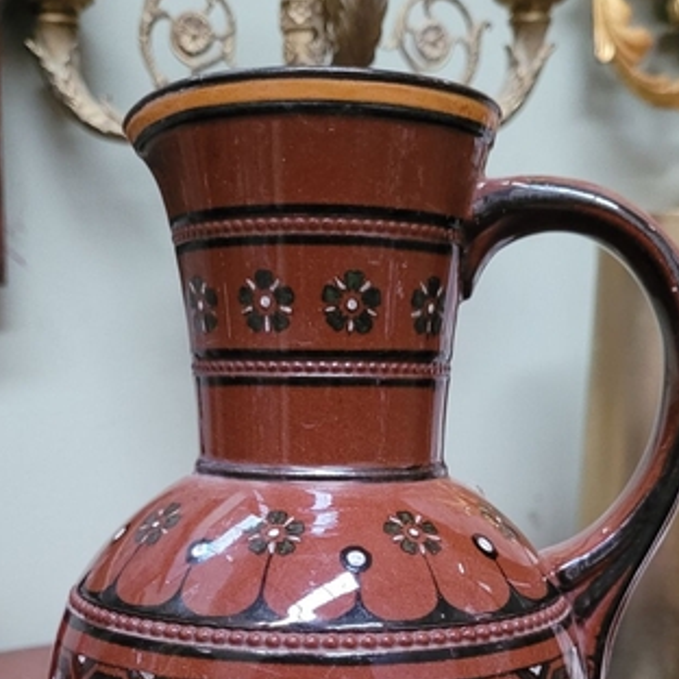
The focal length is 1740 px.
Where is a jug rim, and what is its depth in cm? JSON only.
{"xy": [310, 92], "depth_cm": 46.1}
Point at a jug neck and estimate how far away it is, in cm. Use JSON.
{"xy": [323, 416], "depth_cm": 48.5}
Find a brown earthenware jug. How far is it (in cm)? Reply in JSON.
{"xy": [342, 551], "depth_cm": 46.7}
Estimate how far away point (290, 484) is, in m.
0.484
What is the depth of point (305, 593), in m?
0.461
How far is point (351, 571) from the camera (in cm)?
46.5
